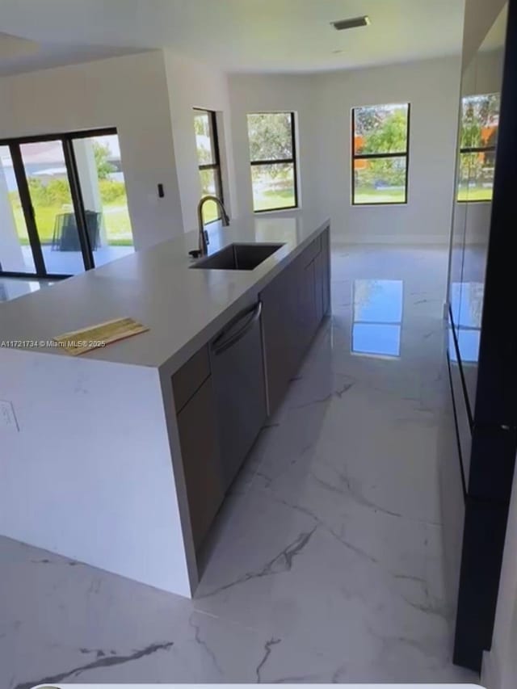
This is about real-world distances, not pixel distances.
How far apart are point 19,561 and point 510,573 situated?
1.70 metres

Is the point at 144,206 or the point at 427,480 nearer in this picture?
the point at 427,480

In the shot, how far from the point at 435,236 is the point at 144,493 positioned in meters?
6.84

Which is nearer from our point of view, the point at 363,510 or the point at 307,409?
the point at 363,510

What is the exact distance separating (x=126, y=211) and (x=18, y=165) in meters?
1.82

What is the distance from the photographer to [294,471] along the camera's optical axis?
2.28m

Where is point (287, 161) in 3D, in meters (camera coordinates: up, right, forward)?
(2.83, 0.46, 7.36)

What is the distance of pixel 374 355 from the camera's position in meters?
3.49

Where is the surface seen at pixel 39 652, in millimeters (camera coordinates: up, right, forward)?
(-966, -686, 1496)

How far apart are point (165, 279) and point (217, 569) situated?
1.30 metres

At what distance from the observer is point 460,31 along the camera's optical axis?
4836mm

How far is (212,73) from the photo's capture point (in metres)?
6.05

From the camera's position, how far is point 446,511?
1.76m

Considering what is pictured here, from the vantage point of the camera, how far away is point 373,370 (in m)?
3.25

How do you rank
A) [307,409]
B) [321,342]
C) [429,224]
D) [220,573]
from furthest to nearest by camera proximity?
1. [429,224]
2. [321,342]
3. [307,409]
4. [220,573]

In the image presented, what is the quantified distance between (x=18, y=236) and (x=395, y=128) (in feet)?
18.6

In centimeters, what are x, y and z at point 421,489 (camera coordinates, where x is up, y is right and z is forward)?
(-64, 72, 210)

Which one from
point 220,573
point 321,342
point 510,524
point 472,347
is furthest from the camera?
point 321,342

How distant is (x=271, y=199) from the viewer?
746 cm

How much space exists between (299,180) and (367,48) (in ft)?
7.50

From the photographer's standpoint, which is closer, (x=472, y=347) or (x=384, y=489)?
(x=472, y=347)

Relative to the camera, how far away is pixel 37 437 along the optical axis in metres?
1.65

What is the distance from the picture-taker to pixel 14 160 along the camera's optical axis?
6348 millimetres
